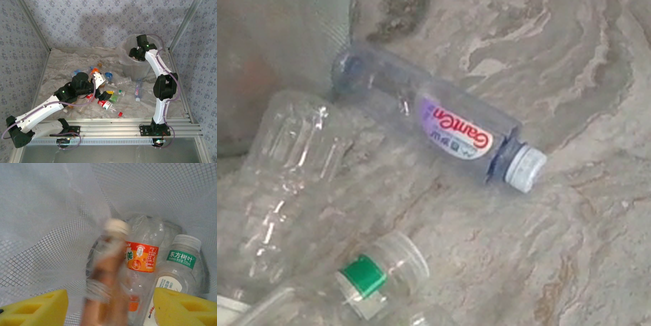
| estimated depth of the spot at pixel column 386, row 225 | 42.1 cm |
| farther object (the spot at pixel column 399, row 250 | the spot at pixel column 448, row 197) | the spot at pixel column 448, row 197 |
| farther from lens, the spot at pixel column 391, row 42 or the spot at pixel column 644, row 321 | the spot at pixel column 391, row 42 |
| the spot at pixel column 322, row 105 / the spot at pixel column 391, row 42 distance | 16.0 cm |
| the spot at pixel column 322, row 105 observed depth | 39.2 cm |
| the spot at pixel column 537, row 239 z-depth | 41.7 cm |
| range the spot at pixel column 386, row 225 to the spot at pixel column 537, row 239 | 11.0 cm |
